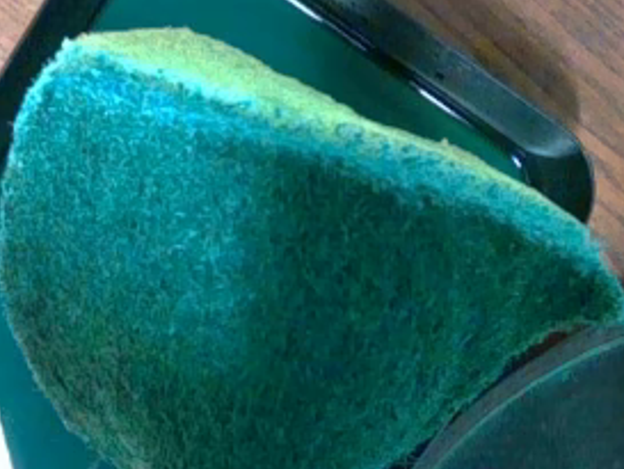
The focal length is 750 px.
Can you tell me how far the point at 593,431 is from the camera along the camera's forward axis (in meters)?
0.305

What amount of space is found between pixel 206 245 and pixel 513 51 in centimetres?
25.9

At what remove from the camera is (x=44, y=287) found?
0.242 ft

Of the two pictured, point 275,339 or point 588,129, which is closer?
point 275,339

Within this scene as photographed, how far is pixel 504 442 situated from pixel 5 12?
0.253 metres

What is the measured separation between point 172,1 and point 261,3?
0.108ft

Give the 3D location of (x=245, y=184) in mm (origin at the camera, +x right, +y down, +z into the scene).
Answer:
(-6, -4, 68)

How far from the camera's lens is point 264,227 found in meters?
0.067

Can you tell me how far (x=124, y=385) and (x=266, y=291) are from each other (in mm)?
18

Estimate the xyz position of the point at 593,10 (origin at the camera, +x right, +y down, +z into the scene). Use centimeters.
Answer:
(10.7, -8.6, 30.6)

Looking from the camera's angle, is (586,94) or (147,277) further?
(586,94)

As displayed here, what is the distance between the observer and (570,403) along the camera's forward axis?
0.302m

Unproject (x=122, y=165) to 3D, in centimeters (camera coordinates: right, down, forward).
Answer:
(-1.8, -0.6, 7.0)

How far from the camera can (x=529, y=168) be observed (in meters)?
0.297

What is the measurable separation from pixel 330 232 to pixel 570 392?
263mm

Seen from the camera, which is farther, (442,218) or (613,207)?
(613,207)

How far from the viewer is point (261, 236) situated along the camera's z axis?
0.067 metres

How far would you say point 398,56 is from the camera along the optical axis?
0.943 ft

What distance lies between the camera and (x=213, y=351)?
6.9cm

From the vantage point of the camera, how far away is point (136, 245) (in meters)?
0.070
